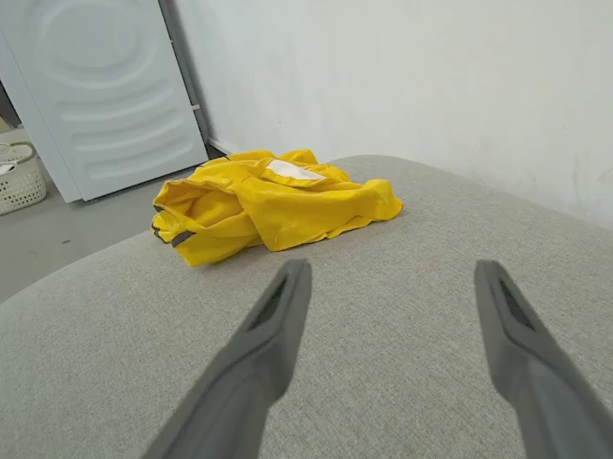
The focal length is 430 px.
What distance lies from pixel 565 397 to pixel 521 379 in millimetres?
10

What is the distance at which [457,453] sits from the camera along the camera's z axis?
0.193 metres

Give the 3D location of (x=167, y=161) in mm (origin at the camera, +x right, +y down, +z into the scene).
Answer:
(-500, -252, 1707)

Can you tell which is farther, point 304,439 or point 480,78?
point 480,78

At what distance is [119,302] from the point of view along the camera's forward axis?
381mm

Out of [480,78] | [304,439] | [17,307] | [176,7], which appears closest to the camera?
[304,439]

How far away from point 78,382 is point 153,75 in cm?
144.7

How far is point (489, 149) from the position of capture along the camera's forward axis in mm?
581

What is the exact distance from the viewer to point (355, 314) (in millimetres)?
290

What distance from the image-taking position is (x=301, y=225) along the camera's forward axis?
37.9 centimetres

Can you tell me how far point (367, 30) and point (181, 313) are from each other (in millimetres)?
579

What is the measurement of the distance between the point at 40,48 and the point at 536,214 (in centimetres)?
151.0

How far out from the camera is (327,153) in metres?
1.027

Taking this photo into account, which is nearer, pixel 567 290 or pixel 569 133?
pixel 567 290

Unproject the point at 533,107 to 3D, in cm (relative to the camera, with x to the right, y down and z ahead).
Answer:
(27.6, -15.1, 48.9)

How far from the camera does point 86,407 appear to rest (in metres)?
0.292

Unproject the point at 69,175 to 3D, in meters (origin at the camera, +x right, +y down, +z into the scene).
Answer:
(-0.759, -0.178, 1.561)

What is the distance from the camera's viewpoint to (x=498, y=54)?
1.654 ft

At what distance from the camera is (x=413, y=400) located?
0.223 metres

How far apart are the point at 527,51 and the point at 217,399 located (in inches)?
20.96

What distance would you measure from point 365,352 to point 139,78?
153.3 cm

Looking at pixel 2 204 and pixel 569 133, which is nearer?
pixel 569 133

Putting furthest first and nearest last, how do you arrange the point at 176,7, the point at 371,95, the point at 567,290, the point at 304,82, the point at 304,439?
the point at 176,7
the point at 304,82
the point at 371,95
the point at 567,290
the point at 304,439
